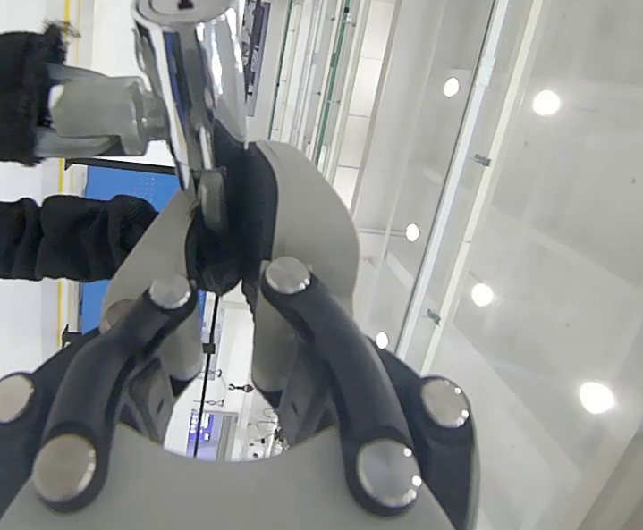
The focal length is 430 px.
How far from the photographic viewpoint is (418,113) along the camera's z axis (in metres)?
4.652

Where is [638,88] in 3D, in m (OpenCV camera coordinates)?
(2.479, -1.364, 3.445)

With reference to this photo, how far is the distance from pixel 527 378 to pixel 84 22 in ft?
16.187

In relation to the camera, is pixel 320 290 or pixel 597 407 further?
pixel 597 407

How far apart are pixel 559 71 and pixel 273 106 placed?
2.988 metres

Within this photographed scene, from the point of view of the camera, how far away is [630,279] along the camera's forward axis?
4.024 meters

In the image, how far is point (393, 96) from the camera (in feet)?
15.116

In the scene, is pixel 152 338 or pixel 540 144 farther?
pixel 540 144

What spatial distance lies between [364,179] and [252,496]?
5.284 m

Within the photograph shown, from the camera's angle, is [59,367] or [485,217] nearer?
[59,367]

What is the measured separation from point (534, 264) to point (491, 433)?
181.6 centimetres

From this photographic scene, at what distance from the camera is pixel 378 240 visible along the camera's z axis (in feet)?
18.212

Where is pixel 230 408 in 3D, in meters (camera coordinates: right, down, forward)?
(-1.140, 1.784, 5.722)

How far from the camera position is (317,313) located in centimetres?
8.8

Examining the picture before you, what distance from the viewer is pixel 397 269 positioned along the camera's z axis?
17.113 ft

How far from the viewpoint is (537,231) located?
13.850 ft

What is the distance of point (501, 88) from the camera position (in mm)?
3557

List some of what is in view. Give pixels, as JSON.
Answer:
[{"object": "lock", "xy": [190, 79]}]
